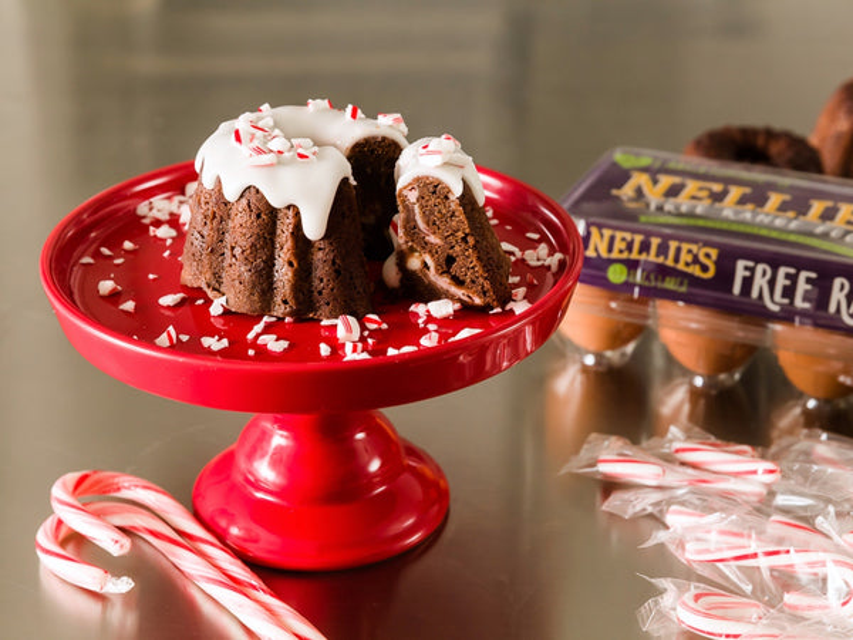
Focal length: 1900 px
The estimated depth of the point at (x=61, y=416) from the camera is 85.4 cm.
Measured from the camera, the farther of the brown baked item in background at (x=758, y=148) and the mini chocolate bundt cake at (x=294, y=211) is the brown baked item in background.
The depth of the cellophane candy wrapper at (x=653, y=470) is 80.7 cm.
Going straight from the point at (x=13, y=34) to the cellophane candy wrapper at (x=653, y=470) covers 66.3 cm.
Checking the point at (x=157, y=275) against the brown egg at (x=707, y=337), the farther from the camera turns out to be the brown egg at (x=707, y=337).
